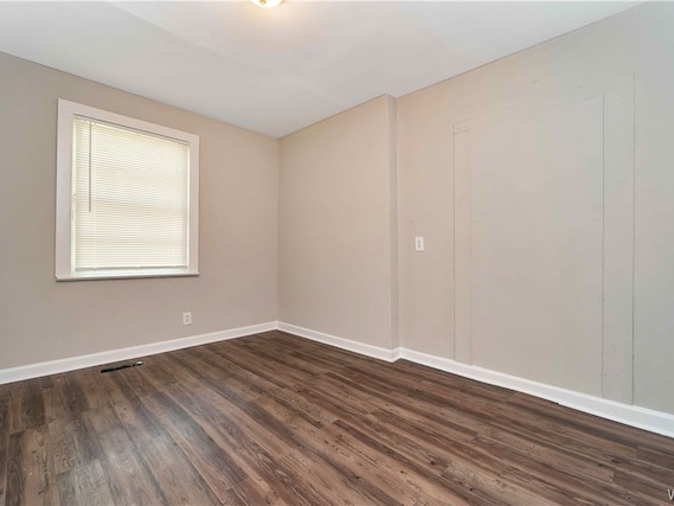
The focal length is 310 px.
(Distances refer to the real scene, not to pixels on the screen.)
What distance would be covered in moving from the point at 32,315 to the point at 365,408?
2746 mm

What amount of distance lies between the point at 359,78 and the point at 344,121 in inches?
27.5

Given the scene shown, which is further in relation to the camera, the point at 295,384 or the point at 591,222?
the point at 295,384

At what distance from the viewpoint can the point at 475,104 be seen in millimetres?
2554

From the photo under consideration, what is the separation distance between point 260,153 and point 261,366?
267cm

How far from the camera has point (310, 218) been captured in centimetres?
385

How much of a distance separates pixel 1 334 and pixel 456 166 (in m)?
3.86

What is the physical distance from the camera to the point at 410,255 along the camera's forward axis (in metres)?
3.03

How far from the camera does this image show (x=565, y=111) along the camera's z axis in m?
2.10

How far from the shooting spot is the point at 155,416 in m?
2.02

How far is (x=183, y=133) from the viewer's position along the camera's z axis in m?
3.42

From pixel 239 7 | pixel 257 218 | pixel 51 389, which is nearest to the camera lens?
pixel 239 7

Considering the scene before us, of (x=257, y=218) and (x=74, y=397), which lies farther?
(x=257, y=218)

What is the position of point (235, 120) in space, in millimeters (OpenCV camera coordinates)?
(-1182, -1551, 3701)

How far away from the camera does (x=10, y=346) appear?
8.25ft

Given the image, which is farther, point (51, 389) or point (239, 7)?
point (51, 389)

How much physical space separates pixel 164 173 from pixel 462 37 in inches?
119

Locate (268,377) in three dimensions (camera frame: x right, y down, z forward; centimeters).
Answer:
(-57, 103, 263)

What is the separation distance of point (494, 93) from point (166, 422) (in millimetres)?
3283

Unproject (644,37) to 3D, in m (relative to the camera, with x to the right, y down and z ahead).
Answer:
(1.84, -1.29, 1.81)

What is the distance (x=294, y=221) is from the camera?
4081 mm

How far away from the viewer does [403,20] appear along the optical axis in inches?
81.1

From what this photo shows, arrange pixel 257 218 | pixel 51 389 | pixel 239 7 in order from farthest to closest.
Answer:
1. pixel 257 218
2. pixel 51 389
3. pixel 239 7
